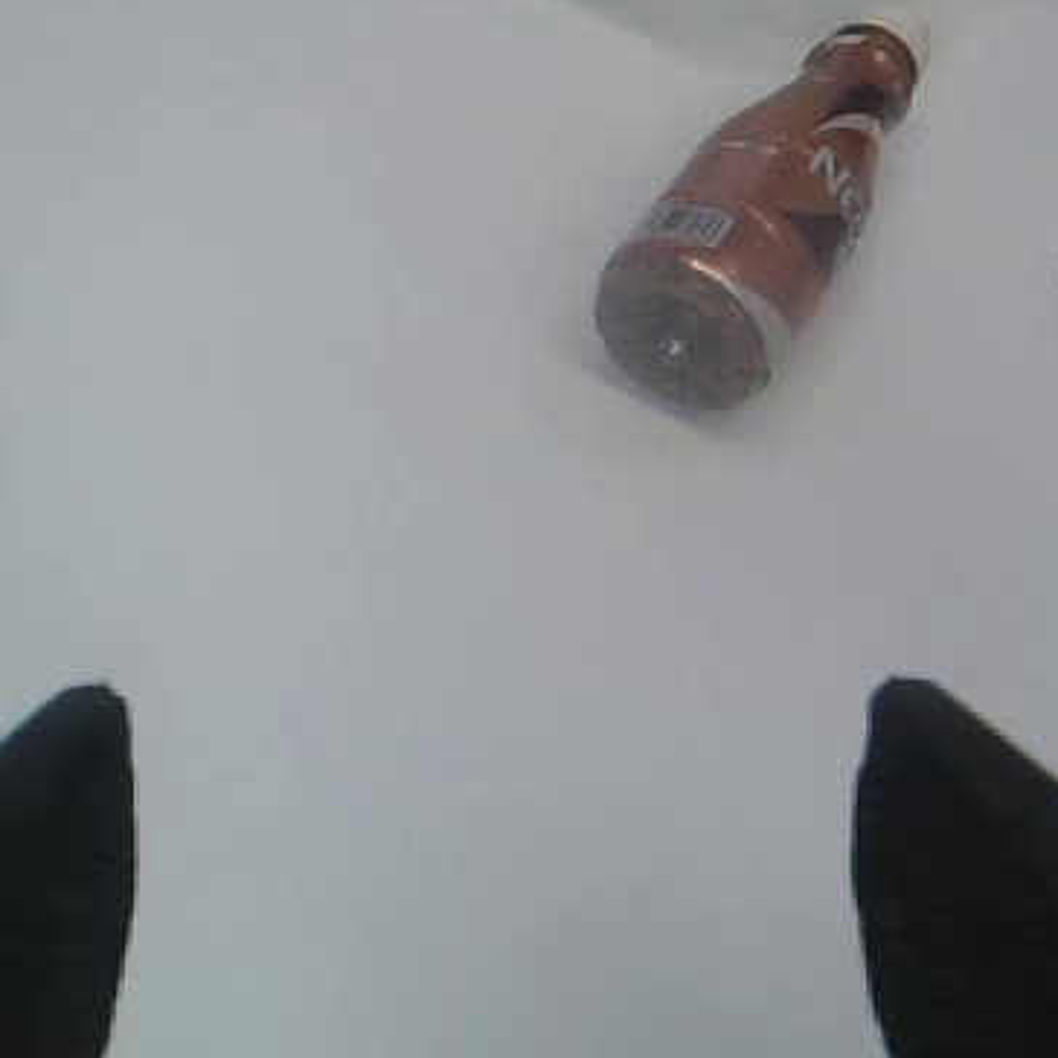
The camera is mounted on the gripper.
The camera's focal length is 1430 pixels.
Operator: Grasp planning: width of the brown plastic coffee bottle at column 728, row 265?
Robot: The brown plastic coffee bottle at column 728, row 265: about 5.2 centimetres.
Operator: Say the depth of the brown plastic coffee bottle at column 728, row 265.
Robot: 38.4 centimetres, roughly.
